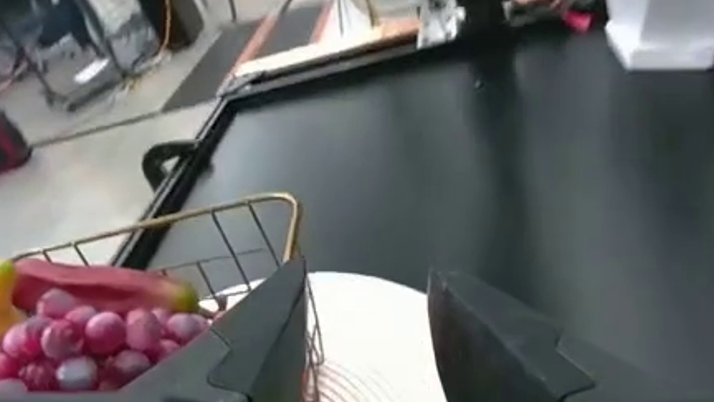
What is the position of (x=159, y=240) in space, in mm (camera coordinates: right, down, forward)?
(-208, 42, 549)

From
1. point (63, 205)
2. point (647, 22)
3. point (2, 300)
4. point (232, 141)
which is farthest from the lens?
point (63, 205)

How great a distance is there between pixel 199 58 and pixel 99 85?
0.802 m

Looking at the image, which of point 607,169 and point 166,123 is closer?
point 607,169

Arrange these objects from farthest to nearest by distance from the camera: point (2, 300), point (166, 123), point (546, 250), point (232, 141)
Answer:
point (166, 123), point (232, 141), point (546, 250), point (2, 300)

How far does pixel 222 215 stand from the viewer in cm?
54.4

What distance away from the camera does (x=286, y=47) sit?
3359 mm

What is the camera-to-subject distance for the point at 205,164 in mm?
652

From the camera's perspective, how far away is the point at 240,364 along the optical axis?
64mm

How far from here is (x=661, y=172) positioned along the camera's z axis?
40.5cm

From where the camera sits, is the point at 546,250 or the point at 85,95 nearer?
the point at 546,250

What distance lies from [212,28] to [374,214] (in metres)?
4.246

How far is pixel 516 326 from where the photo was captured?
0.253 ft

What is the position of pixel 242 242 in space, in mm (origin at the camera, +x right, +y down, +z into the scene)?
(-109, 39, 498)

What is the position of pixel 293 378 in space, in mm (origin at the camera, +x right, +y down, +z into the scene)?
(-10, 28, 84)

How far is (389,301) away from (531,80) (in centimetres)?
31.3

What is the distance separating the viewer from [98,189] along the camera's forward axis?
8.577 feet

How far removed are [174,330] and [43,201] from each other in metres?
2.874

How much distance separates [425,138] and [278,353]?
1.578ft

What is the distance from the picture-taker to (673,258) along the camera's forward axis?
342 mm

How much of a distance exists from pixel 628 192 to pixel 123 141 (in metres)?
3.059

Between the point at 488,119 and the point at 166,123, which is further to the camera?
the point at 166,123

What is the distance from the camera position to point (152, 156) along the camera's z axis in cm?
64.9
